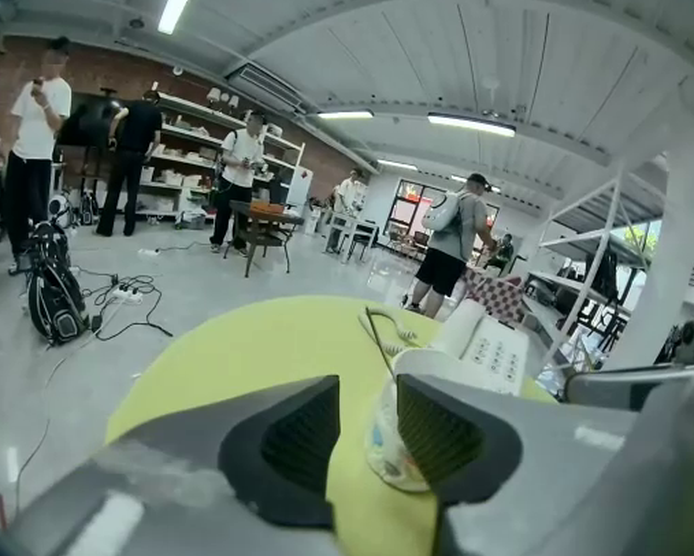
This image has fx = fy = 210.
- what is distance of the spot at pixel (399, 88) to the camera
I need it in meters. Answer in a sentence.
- From the viewpoint of this photo, the spot at pixel (399, 88) is 2.1 meters away.
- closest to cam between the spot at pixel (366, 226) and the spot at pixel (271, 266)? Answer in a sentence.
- When the spot at pixel (366, 226) and the spot at pixel (271, 266) are compared by distance to the camera, the closer is the spot at pixel (271, 266).
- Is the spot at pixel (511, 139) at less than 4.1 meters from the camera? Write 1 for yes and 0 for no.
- 1
